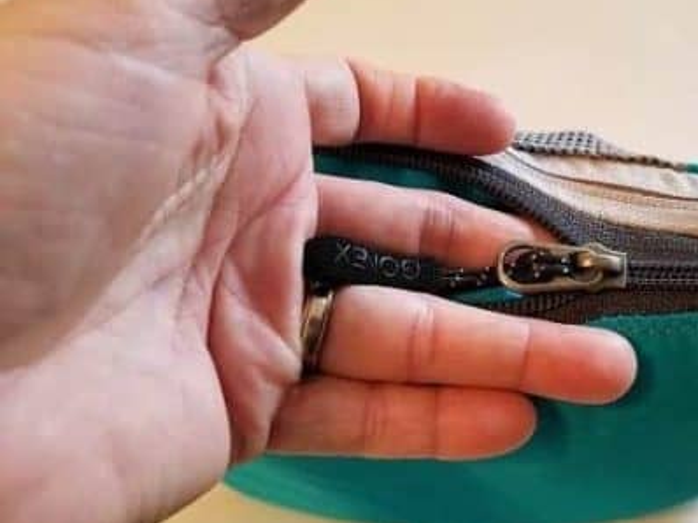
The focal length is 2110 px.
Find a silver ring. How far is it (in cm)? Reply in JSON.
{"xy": [314, 325], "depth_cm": 49.2}
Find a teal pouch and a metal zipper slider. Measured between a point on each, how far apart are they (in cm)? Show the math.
Teal pouch: pixel (621, 274), depth ≈ 48.1 cm
Metal zipper slider: pixel (560, 267), depth ≈ 48.3 cm
Difference across the image ≈ 1.4 cm
Depth difference = 48.3 - 48.1 = 0.2 cm
Distance = sqrt(difference across the image^2 + depth difference^2) = sqrt(1.4^2 + 0.2^2) = 1.4 cm
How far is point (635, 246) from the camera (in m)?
0.49
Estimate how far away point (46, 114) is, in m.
0.42
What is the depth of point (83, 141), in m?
0.43
